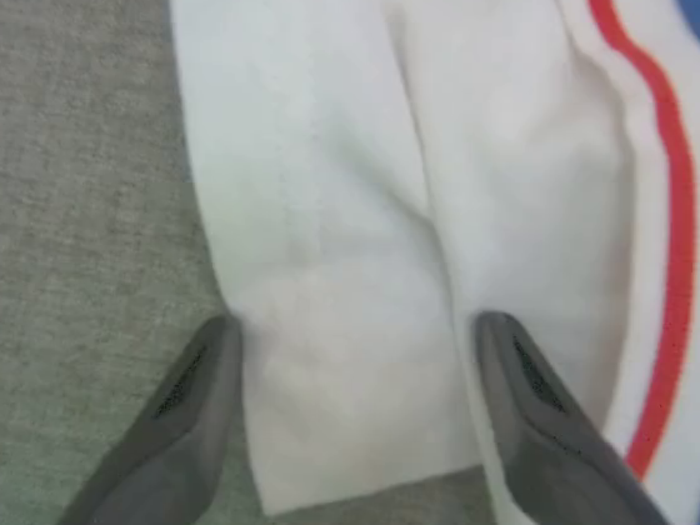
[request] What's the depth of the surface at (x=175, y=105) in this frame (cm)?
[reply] 9.7 cm.
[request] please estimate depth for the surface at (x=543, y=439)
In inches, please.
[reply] 3.0 in.
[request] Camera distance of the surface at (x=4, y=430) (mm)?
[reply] 86 mm.
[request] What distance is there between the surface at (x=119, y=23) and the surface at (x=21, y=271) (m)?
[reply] 0.042 m.
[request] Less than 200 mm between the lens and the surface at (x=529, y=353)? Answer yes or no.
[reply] Yes.
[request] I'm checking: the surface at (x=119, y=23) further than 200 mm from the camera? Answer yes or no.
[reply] No.
